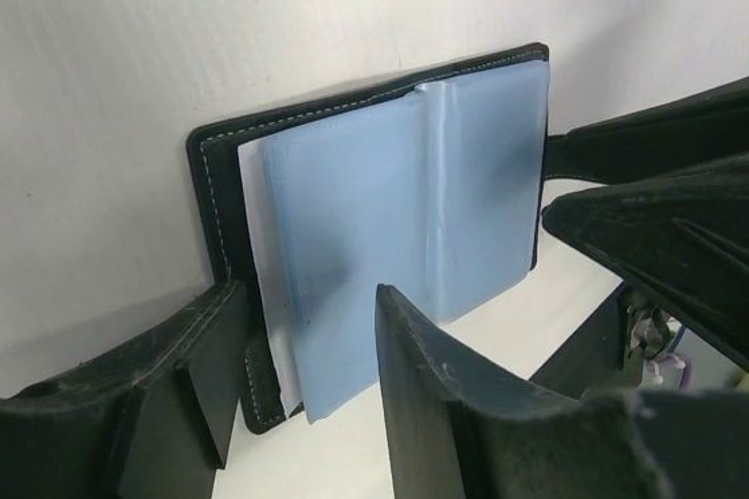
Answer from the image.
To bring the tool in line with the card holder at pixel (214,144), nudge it left.
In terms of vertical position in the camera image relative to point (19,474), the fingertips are further up.
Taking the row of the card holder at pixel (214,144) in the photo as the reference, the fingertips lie below it.
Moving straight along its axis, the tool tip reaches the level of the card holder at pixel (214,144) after 2.1 cm.
